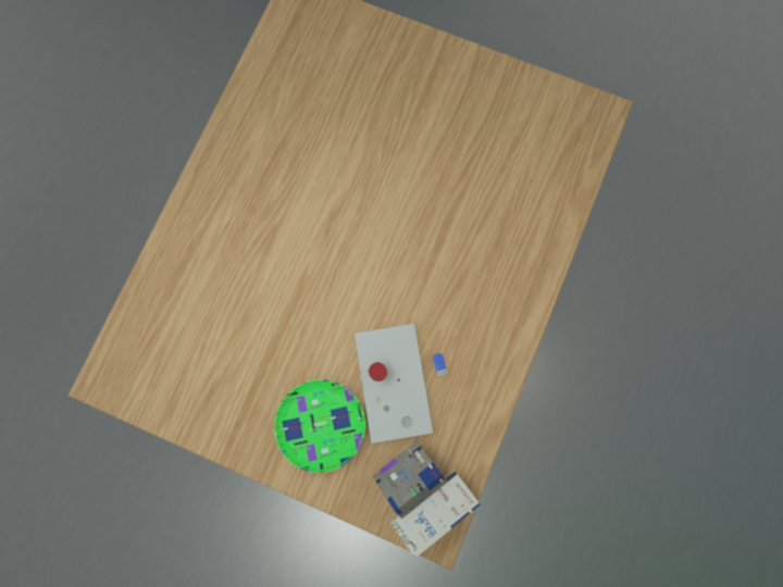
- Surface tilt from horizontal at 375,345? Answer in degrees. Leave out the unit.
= 0
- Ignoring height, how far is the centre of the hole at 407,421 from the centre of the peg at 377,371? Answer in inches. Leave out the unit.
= 4
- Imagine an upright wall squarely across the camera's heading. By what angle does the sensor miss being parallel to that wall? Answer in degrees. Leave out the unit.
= 79
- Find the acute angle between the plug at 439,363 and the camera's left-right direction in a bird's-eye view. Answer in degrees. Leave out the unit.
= 76
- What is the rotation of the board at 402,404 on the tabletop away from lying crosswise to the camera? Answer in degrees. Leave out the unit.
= 81
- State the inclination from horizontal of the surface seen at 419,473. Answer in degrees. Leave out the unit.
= 39
